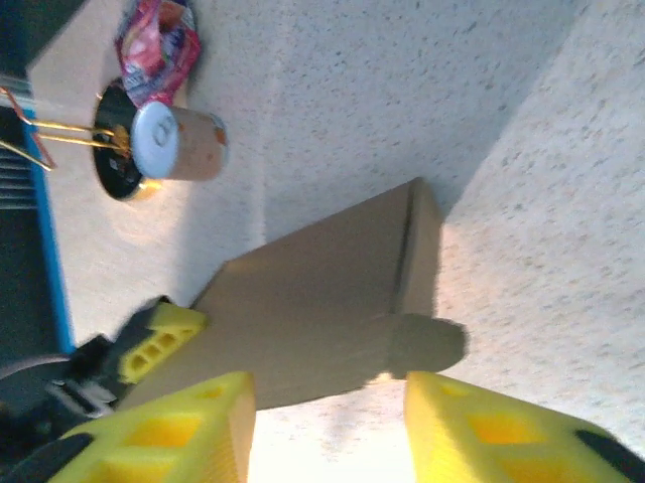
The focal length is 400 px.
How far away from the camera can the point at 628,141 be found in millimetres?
227

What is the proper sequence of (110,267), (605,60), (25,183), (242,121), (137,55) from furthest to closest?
1. (25,183)
2. (110,267)
3. (137,55)
4. (242,121)
5. (605,60)

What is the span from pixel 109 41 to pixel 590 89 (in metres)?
0.566

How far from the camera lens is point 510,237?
0.267 metres

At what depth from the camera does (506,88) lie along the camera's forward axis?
0.855 ft

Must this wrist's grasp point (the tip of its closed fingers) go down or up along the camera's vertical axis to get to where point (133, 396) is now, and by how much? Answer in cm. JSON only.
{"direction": "down", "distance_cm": 6.4}

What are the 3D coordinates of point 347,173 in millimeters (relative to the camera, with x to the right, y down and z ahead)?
(20, -61, 336)

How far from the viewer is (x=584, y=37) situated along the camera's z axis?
23.4 centimetres

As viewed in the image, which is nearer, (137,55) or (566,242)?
(566,242)

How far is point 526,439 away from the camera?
6.6cm

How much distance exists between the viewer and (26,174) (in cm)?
71.9

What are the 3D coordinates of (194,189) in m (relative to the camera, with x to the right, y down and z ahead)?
(-0.149, -0.064, 0.452)

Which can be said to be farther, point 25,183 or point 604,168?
point 25,183

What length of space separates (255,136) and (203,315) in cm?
19.0

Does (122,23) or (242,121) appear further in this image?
(122,23)

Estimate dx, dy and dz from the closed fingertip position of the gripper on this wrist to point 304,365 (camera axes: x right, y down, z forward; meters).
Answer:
(-0.010, 0.019, 0.083)

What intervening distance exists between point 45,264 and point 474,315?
0.759 metres

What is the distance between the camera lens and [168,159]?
1.229 ft

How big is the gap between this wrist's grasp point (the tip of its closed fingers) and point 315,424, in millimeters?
316

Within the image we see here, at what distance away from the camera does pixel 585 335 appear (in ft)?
0.811

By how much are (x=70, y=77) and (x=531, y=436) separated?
73.9cm

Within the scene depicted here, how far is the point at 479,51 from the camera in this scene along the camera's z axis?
268 mm

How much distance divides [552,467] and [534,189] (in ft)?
0.770

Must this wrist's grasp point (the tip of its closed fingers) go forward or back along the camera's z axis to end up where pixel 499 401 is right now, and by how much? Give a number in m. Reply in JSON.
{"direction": "back", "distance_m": 0.020}

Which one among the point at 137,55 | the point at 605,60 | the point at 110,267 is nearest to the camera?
the point at 605,60

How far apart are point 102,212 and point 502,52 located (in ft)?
1.810

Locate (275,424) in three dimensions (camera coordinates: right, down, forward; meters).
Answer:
(-0.050, 0.186, 0.409)
